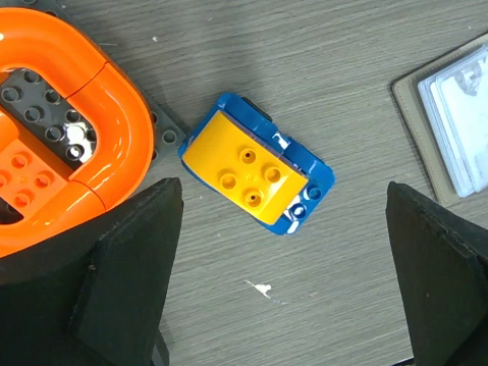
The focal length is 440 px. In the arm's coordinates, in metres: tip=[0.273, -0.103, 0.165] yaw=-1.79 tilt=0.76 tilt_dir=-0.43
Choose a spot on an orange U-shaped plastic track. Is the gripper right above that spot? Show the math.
Orange U-shaped plastic track: at (3, 40)
Where the gripper would land: (253, 150)
Offset right in the picture ~ -0.131 m
Offset up in the picture ~ 0.058 m
Picture right, in the arm's axes = (cos(yaw), sin(yaw)) = (cos(-1.79), sin(-1.79)) = (-0.217, -0.976)
Picture up, in the arm's axes = (-sin(yaw), cos(yaw)) = (0.976, -0.217)
Move = offset right * picture right + offset up * picture up = -0.131 * (-0.217, -0.976) + 0.058 * (0.976, -0.217) = (0.085, 0.115) m
New position = tip + move = (0.273, -0.103) + (0.085, 0.115) = (0.358, 0.012) m
Length of the move = sqrt(0.085**2 + 0.115**2) = 0.143 m
Lined up (within 0.02 m)? 0.143 >= 0.02, so no
